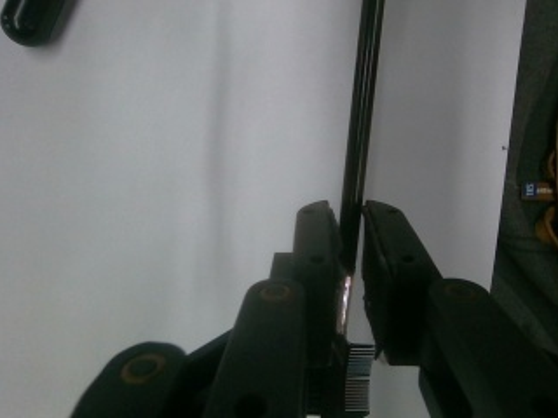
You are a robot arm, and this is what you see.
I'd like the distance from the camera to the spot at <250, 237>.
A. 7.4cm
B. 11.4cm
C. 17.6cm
C
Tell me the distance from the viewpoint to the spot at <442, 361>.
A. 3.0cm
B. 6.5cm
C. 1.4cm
B
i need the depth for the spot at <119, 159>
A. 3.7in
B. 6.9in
B
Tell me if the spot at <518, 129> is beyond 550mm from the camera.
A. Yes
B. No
B
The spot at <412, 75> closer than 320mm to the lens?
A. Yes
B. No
A
